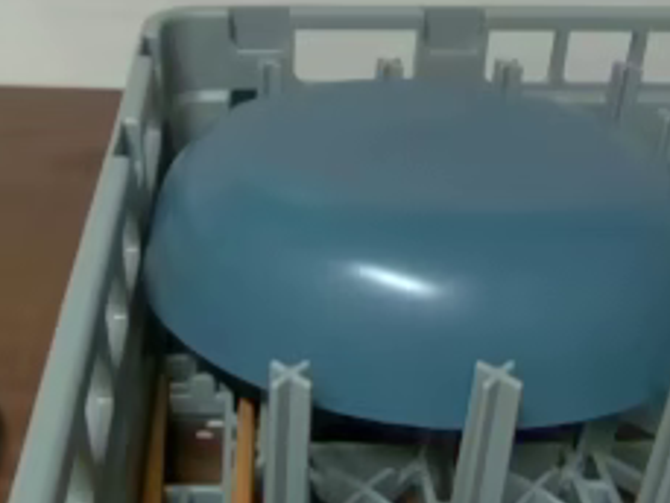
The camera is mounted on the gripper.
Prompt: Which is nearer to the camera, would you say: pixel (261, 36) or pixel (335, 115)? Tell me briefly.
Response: In the comparison between pixel (261, 36) and pixel (335, 115), the closer to the camera is pixel (335, 115).

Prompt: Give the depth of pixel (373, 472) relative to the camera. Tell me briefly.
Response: Pixel (373, 472) lies at roughly 12.8 inches from the camera.

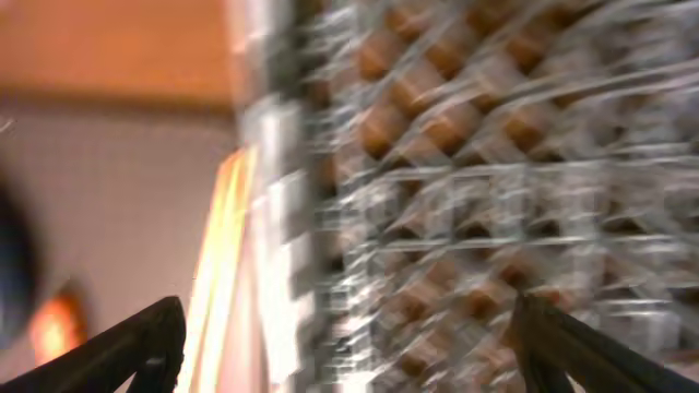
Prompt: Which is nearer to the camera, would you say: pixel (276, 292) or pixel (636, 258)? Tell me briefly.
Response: In the comparison between pixel (276, 292) and pixel (636, 258), the closer to the camera is pixel (276, 292).

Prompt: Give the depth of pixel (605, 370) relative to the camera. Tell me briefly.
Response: Pixel (605, 370) lies at roughly 2.5 inches from the camera.

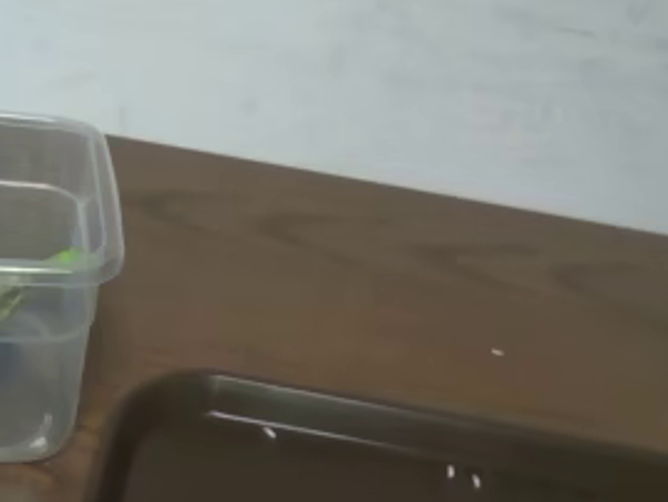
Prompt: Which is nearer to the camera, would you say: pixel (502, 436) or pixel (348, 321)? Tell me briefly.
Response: In the comparison between pixel (502, 436) and pixel (348, 321), the closer to the camera is pixel (502, 436).

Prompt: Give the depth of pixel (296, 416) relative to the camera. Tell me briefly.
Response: Pixel (296, 416) lies at roughly 14.5 inches from the camera.

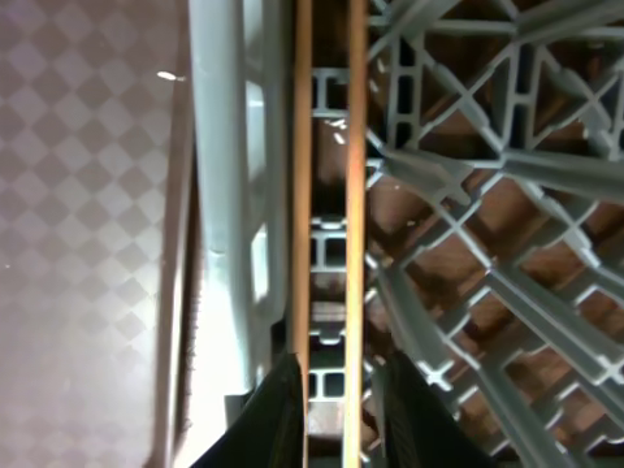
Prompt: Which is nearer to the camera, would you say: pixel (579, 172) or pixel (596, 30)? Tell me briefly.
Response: In the comparison between pixel (579, 172) and pixel (596, 30), the closer to the camera is pixel (579, 172).

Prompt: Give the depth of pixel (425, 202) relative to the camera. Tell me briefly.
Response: Pixel (425, 202) lies at roughly 7.6 inches from the camera.

